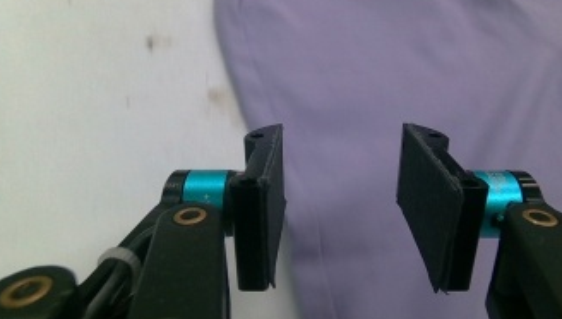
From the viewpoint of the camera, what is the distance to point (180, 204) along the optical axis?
78 millimetres

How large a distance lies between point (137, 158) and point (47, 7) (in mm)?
117

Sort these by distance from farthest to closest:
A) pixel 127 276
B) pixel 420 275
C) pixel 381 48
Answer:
pixel 381 48 → pixel 420 275 → pixel 127 276

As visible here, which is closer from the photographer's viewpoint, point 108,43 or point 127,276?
point 127,276

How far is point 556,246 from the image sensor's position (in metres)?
0.061

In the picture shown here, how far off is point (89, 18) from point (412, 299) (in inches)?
8.29

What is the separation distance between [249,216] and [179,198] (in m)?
0.017

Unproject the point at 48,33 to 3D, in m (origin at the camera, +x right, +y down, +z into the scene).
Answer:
(-0.117, -0.064, 0.196)

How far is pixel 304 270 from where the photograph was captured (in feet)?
0.448

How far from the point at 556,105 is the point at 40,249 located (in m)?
0.264

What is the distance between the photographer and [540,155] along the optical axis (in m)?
0.182

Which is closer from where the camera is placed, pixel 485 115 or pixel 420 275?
pixel 420 275

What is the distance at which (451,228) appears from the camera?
0.251 feet

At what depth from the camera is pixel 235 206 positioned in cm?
7.9

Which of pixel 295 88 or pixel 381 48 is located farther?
pixel 381 48

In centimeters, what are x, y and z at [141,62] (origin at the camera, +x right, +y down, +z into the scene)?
(-6.9, -4.9, 19.1)

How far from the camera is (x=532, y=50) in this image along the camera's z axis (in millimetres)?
237

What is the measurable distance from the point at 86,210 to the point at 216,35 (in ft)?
0.381

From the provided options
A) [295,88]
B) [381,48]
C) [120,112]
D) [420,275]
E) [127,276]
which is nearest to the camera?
[127,276]

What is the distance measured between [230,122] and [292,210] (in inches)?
2.04

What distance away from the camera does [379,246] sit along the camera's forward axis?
0.475 feet

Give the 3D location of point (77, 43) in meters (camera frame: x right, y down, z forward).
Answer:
(-0.102, -0.058, 0.194)

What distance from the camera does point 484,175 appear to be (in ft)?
0.265
